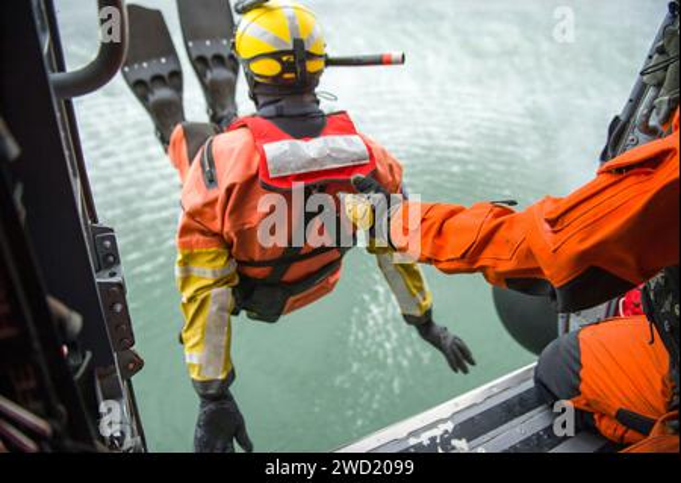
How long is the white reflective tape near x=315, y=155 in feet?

Approx. 0.8 ft

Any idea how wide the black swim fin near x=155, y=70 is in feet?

Approx. 0.6 ft

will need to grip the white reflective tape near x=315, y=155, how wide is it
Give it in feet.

Approx. 0.2 ft

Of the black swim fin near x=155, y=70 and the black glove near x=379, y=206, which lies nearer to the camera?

The black glove

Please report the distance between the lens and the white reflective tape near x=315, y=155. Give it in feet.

Approx. 5.7 ft

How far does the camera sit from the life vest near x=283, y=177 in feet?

Approx. 5.5 ft

